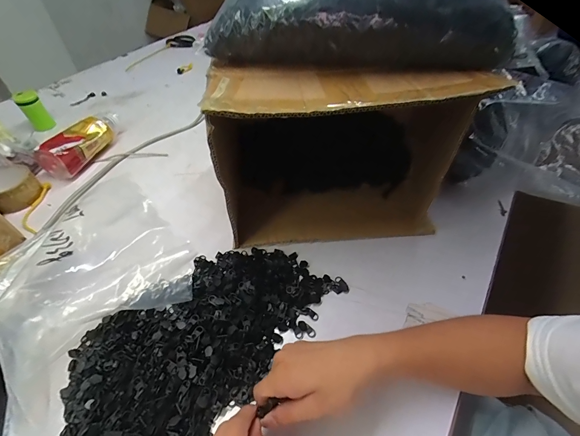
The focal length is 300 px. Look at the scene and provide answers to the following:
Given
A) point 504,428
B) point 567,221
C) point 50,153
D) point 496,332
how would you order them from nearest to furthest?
point 496,332
point 504,428
point 567,221
point 50,153

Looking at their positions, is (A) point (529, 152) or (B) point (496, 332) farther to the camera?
(A) point (529, 152)

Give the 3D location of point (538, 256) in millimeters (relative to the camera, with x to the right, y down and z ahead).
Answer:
(442, 69, 538)

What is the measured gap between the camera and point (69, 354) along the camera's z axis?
38.8 cm

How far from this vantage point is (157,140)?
0.684 meters

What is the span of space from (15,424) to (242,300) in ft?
0.915

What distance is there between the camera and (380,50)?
0.371m

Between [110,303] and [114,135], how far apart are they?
0.460 meters

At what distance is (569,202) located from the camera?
18.79 inches

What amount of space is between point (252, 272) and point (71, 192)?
0.433 meters

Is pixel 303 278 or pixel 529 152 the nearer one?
pixel 303 278

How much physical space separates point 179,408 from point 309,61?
0.446 metres

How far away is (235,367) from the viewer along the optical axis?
36.2 cm

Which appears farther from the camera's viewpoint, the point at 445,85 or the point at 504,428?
the point at 504,428

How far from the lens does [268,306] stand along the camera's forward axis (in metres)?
0.415

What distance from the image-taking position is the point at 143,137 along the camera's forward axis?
75.8cm

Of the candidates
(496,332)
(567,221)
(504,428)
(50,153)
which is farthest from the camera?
(50,153)

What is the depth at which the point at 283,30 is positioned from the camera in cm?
36.0

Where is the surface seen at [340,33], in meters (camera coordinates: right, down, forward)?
(0.060, -0.218, 0.359)

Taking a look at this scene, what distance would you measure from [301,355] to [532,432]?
1.104ft

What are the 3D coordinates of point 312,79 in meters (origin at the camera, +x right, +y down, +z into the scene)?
(0.029, -0.178, 0.389)

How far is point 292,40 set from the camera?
0.371 metres

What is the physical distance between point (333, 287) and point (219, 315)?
166 millimetres
